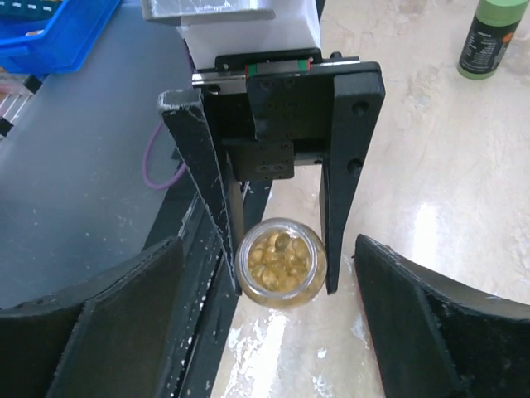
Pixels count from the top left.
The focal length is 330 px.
In the approach direction, what's the distance between the fingertips and the bottle at column 498, row 18?
=> 12.3 inches.
What side-to-side motion aligns the claw with the bottle at column 498, row 18?
=> Right: 10.1 inches.
